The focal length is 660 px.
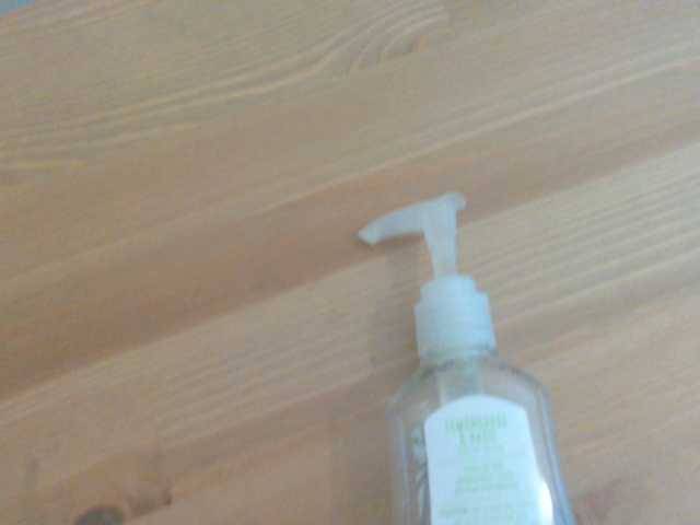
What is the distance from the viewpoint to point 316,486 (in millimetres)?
323

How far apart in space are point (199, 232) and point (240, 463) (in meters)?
0.128

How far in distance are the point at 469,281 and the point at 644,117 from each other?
0.160 m

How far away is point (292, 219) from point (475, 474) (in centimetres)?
17.7

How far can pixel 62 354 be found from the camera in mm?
349

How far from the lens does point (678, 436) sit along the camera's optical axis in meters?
0.323

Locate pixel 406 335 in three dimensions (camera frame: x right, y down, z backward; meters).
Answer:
(0.031, 0.034, -0.347)

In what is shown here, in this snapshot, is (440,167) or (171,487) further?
(440,167)

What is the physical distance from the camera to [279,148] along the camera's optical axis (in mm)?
388

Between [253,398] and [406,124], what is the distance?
18.0 cm

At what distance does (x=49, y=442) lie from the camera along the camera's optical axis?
1.098 feet

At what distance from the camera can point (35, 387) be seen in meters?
0.344

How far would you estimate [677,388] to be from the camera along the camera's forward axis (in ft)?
1.086

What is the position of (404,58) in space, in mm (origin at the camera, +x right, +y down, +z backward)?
(35, -130, -406)

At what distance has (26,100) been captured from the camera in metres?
0.406

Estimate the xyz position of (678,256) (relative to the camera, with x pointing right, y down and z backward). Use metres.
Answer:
(0.176, -0.007, -0.355)

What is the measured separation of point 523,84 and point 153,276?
24.1cm

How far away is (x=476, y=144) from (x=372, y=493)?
7.90 inches

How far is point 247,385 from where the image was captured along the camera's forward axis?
341 millimetres

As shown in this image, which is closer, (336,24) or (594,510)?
(594,510)
